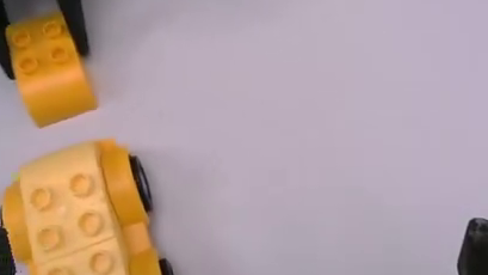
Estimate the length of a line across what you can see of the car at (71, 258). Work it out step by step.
Physical size ≈ 5.3 cm
Edge pixels: (26, 265), (154, 246)
Size in the image = √((154 − 26)² + (265 − 246)²) = 129 px
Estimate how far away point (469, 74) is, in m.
0.258
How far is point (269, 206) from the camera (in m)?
0.224
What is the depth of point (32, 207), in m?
0.183
